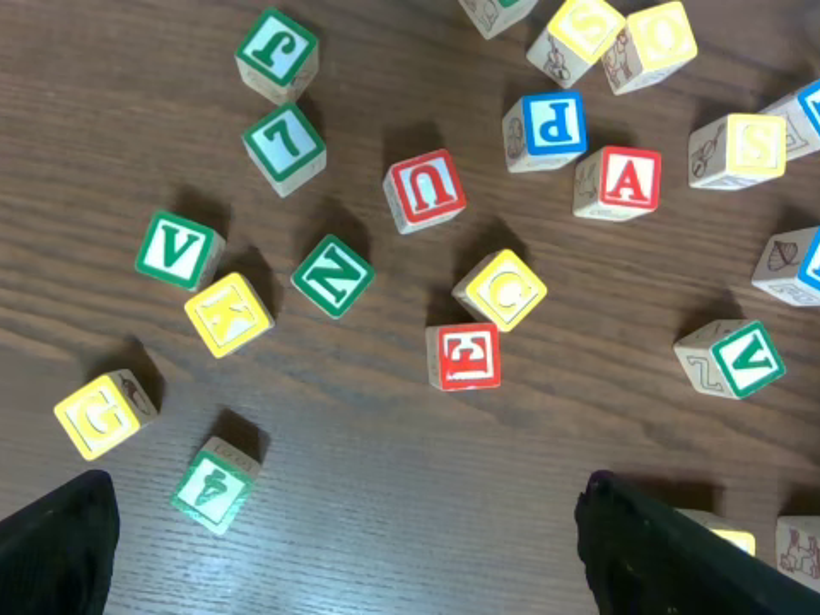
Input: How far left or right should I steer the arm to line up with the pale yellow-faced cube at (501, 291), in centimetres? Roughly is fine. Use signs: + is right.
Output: 8
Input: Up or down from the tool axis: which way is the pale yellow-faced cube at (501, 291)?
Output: down
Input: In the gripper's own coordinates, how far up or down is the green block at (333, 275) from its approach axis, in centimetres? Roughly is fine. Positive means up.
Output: -3
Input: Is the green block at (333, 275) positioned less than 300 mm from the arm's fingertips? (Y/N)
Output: Y.
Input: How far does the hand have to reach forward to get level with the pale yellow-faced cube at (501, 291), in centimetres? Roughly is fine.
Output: 17
